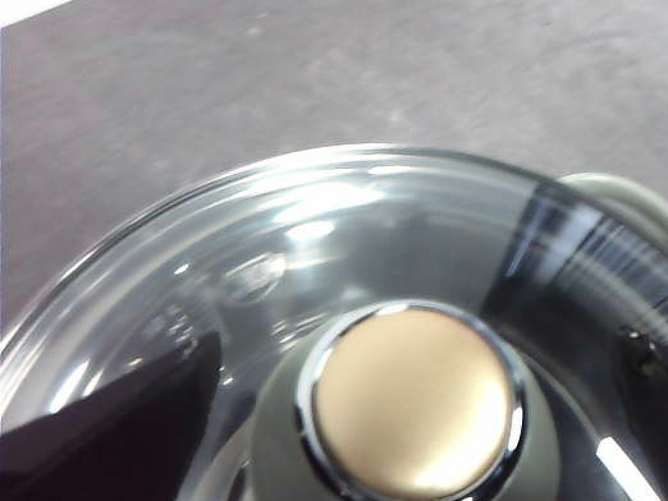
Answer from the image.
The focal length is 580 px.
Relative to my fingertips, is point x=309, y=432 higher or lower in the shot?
Point x=309, y=432 is lower in the shot.
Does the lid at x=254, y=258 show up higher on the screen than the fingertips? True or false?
True.
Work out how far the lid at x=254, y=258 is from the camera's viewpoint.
Looks like 21.6 cm.
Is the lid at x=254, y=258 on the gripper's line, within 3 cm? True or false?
False.
